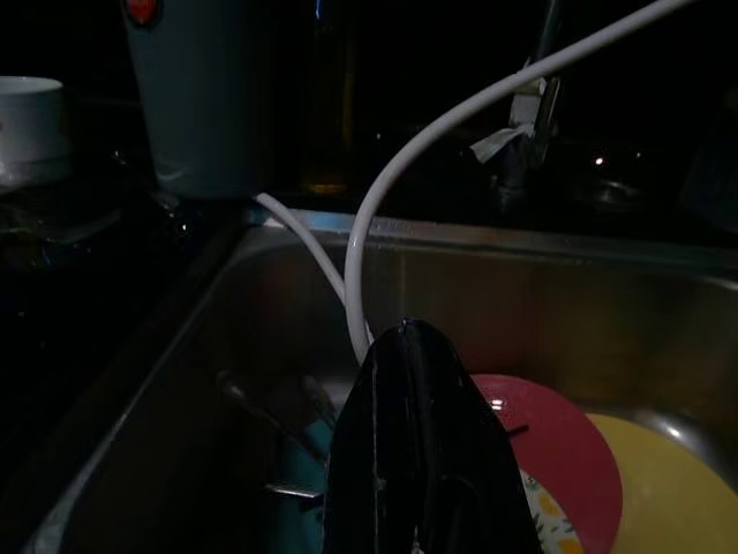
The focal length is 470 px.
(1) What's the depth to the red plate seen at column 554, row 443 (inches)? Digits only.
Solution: 16.8
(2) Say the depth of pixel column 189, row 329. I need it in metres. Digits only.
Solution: 0.311
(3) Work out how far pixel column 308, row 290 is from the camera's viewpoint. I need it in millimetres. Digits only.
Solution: 438
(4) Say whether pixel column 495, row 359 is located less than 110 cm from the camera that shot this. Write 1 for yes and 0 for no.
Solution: 1
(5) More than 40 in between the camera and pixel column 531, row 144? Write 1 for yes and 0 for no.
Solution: 0
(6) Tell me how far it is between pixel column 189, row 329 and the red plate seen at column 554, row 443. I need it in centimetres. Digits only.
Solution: 33.4
